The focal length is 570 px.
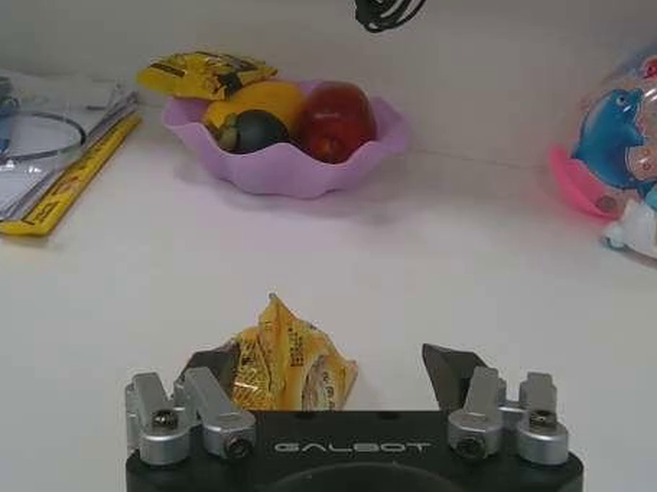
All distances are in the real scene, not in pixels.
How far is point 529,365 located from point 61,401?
247mm

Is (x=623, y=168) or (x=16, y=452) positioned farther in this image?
(x=623, y=168)

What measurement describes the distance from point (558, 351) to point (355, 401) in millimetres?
135

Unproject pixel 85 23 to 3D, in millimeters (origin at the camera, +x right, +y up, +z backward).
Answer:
(-261, 239, -584)

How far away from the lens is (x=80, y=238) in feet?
1.22

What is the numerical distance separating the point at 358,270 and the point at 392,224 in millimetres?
77

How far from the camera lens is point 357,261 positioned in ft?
1.29

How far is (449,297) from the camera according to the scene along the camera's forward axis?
14.59 inches

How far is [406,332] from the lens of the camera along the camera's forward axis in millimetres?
334

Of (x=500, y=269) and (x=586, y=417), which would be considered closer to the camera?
(x=586, y=417)

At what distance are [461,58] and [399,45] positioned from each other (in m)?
0.06

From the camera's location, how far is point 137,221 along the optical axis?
401 mm

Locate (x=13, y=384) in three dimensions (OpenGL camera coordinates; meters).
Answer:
(-0.150, -0.066, -0.260)

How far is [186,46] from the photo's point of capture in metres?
0.58

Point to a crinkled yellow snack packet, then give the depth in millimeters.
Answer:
(288, 362), 226 millimeters

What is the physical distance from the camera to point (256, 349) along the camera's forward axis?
233 mm

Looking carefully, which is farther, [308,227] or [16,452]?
[308,227]

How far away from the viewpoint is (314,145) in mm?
484
